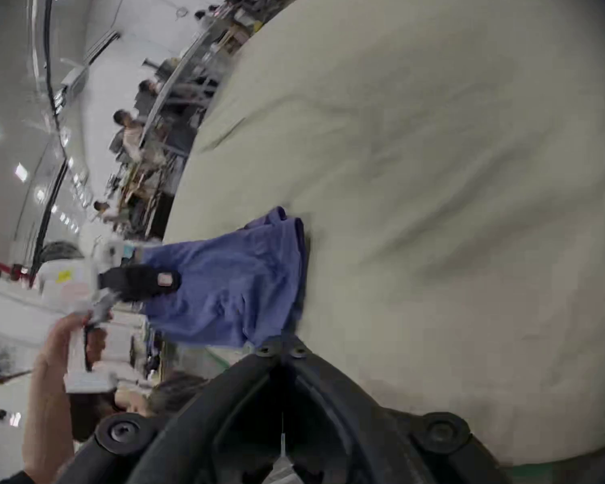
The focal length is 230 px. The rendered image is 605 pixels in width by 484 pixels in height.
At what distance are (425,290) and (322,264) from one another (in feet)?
0.393

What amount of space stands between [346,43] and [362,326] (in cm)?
49.3

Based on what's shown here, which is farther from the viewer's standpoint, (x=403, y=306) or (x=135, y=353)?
(x=135, y=353)

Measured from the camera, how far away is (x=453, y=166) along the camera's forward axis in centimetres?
18.5

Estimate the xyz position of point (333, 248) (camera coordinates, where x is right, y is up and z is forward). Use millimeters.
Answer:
(35, -7, 260)

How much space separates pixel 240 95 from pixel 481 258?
0.790m

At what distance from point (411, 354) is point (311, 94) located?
0.425 meters

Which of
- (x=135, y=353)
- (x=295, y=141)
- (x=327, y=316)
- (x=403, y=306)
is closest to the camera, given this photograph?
(x=403, y=306)

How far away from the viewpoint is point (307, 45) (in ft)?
1.441

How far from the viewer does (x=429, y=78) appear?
0.213 m

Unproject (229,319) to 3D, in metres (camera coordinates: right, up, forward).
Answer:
(-0.096, -0.104, 0.284)

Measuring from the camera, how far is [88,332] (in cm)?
22.0

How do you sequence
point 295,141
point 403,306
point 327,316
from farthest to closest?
point 295,141 > point 327,316 > point 403,306

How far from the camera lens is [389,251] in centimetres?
21.3

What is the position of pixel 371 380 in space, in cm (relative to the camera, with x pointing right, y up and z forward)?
(6.8, -13.1, 18.8)

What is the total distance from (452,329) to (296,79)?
52.1 centimetres

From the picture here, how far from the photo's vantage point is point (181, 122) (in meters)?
1.973

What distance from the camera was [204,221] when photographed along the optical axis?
1.752 ft

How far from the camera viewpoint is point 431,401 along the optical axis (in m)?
0.145

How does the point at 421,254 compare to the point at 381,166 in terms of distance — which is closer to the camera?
the point at 421,254

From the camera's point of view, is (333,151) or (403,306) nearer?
(403,306)

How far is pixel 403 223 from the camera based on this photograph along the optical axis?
21.0 cm

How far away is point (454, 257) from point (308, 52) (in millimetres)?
540
